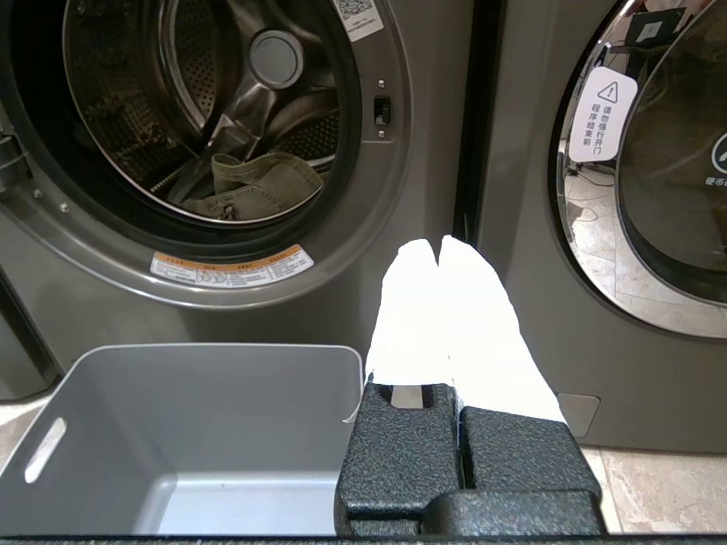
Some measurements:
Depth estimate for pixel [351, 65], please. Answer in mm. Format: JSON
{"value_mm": 595}
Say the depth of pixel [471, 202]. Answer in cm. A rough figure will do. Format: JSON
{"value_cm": 66}
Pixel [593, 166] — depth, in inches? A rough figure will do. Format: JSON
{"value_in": 22}
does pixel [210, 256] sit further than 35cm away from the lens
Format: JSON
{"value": true}
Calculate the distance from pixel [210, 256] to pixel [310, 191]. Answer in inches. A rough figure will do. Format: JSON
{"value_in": 8}
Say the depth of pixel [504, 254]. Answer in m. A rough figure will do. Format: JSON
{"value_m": 0.66}
